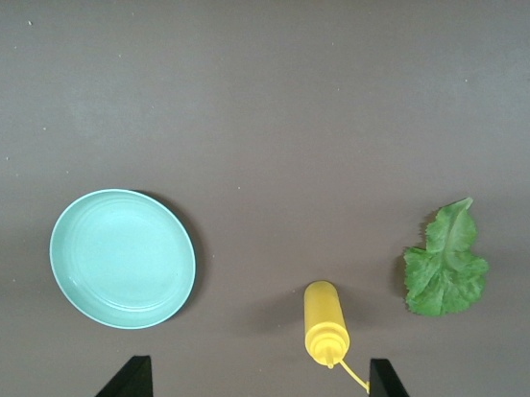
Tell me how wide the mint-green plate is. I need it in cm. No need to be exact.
Around 20 cm across.
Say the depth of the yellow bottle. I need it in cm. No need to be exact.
Around 38 cm.
